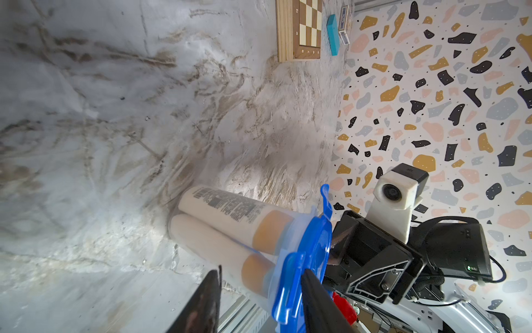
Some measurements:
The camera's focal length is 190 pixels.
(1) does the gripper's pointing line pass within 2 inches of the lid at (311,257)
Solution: yes
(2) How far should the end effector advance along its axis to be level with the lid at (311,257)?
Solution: 2 centimetres.
